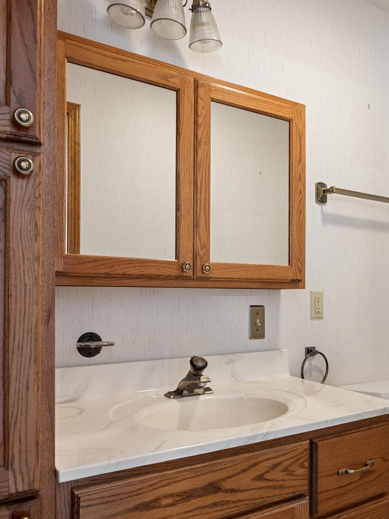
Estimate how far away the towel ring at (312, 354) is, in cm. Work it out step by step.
Opposite edges: (320, 351), (320, 383)
Actual size: about 13.0 cm
Apparent size = 383 - 351 = 32 px
Focal length: about 430 px
Distance = focal length * actual size / apparent size = 430 * 13.0 / 32 = 174.7 cm
